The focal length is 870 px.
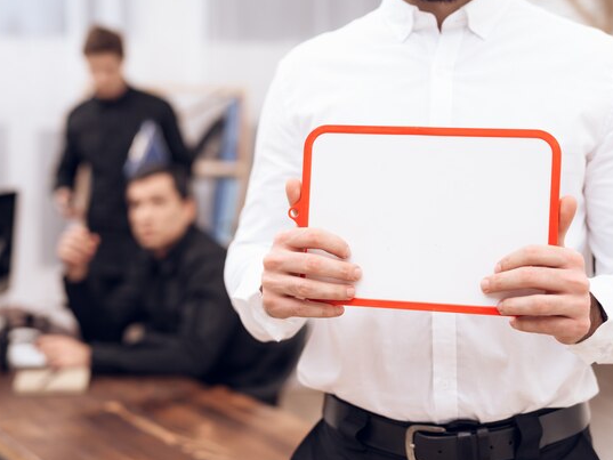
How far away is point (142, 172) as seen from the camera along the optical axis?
2.65 m

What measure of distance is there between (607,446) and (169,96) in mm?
3284

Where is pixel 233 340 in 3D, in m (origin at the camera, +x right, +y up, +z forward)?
(-0.20, -0.30, 2.37)

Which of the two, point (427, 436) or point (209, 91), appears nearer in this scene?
point (427, 436)

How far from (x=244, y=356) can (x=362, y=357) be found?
52.2 inches

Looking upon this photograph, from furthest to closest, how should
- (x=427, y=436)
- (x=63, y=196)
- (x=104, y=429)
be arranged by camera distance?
(x=63, y=196) → (x=104, y=429) → (x=427, y=436)

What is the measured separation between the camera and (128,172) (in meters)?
3.77

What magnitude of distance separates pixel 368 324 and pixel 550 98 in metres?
0.35

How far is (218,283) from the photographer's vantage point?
7.59ft

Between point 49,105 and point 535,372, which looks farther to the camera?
point 49,105

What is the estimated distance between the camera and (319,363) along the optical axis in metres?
1.14

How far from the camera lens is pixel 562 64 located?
1.06 metres

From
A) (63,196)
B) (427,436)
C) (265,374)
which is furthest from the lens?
(63,196)

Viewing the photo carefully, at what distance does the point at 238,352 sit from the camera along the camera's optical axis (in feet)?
7.79

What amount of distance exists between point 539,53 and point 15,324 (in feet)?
6.98

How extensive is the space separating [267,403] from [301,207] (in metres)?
1.53

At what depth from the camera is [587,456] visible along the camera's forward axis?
1089 millimetres

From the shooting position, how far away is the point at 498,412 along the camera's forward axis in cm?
105

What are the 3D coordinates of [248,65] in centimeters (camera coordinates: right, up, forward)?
(-30, 84, 441)

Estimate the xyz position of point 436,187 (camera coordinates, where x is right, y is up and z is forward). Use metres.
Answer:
(0.14, 0.04, 0.93)

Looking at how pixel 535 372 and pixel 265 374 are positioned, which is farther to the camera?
pixel 265 374

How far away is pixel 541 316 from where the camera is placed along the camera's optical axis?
869mm

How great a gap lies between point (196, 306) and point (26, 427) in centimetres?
65
